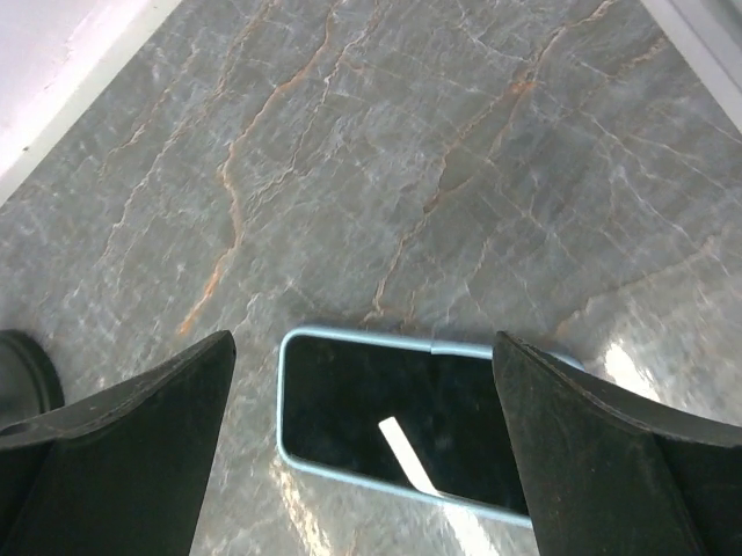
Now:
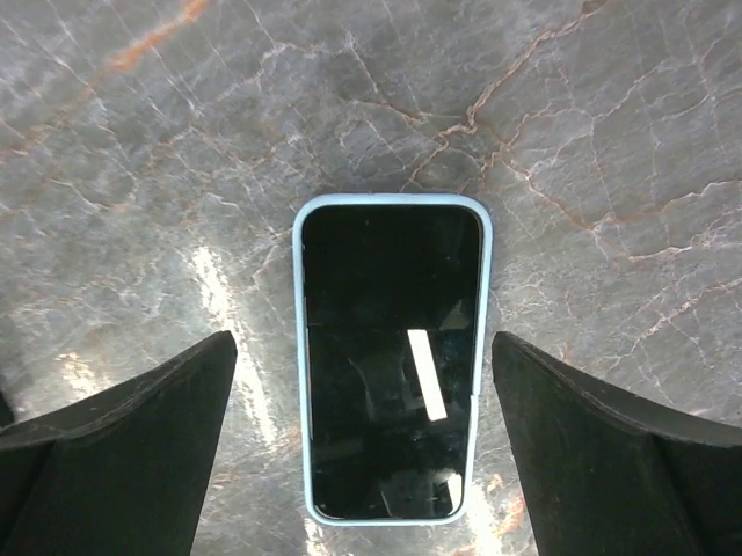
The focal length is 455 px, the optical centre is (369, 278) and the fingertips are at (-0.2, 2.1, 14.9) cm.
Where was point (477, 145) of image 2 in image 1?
[387, 323]
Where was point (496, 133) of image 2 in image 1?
[398, 311]
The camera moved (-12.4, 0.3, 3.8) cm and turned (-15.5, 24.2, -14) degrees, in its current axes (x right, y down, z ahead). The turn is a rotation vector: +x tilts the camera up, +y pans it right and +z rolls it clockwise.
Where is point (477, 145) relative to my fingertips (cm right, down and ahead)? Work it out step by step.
Same point in image 1: (387, 323)
Lens distortion: small
Corrected for the turn = (387, 323) rotated by (15.5, -24.2, 14) degrees = (189, 175)
Shift in x = 189 - 477 = -288 px
Pixels from centre = 189 - 369 = -180 px
Depth = (focal length · move right - pixels from centre · move ahead) / shift = (455 · (-12.4) - (-180) · 3.8) / (-288) = (-5642 - (-684)) / (-288) = -4958 / (-288) = 17.2 cm
Right of the camera = (x - centre x) · depth / focal length = (477 - 369) · 17.2 / 455 = 4.1 cm
Down from the camera = (y - centre y) · depth / focal length = (145 - 278) · 17.2 / 455 = -5.0 cm
From the fingertips = (right, down, depth) - fingertips = (4.1, -5.0, 17.2) - (-0.2, 2.1, 14.9) = (4.3, -7.1, 2.3) cm
Between the fingers? no
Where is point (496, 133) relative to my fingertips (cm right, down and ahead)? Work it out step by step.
Same point in image 1: (398, 311)
Lens distortion: small
Corrected for the turn = (398, 311) rotated by (15.5, -24.2, 14) degrees = (204, 165)
Shift in x = 204 - 496 = -292 px
Pixels from centre = 204 - 369 = -165 px
Depth = (focal length · move right - pixels from centre · move ahead) / shift = (455 · (-12.4) - (-165) · 3.8) / (-292) = (-5642 - (-627)) / (-292) = -5015 / (-292) = 17.2 cm
Right of the camera = (x - centre x) · depth / focal length = (496 - 369) · 17.2 / 455 = 4.8 cm
Down from the camera = (y - centre y) · depth / focal length = (133 - 278) · 17.2 / 455 = -5.5 cm
From the fingertips = (right, down, depth) - fingertips = (4.8, -5.5, 17.2) - (-0.2, 2.1, 14.9) = (5.0, -7.6, 2.3) cm
Between the fingers? no
